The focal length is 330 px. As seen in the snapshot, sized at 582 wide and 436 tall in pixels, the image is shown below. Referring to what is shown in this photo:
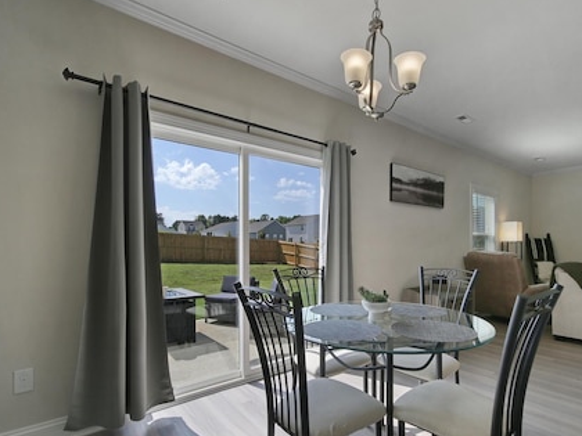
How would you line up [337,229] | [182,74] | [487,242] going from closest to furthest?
1. [182,74]
2. [337,229]
3. [487,242]

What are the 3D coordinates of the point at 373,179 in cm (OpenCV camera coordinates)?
(96, -42, 373)

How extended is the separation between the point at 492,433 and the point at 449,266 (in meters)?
3.93

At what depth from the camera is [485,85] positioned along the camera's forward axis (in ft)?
10.2

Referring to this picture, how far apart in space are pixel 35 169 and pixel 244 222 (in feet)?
4.41

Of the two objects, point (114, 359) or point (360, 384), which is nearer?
point (114, 359)

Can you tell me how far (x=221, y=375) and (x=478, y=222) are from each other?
4861 millimetres

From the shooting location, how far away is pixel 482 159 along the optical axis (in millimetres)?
5390

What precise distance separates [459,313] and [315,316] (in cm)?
90

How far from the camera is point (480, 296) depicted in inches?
181

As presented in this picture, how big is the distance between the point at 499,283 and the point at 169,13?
4.81m

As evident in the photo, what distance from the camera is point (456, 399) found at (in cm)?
133

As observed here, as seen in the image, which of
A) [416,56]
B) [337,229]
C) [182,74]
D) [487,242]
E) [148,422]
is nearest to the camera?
[416,56]

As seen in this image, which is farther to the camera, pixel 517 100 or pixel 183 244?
pixel 517 100

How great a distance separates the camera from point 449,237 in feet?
15.5

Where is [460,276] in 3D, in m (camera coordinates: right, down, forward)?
(2.52, 0.87, 4.61)

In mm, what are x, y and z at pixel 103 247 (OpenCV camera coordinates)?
(-1083, 185, 2024)

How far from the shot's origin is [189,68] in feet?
8.40

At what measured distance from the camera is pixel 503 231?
5.68m

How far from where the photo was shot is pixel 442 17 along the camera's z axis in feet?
7.28

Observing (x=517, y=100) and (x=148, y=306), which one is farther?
(x=517, y=100)

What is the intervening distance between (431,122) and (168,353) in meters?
3.85

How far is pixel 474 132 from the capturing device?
4.38 metres
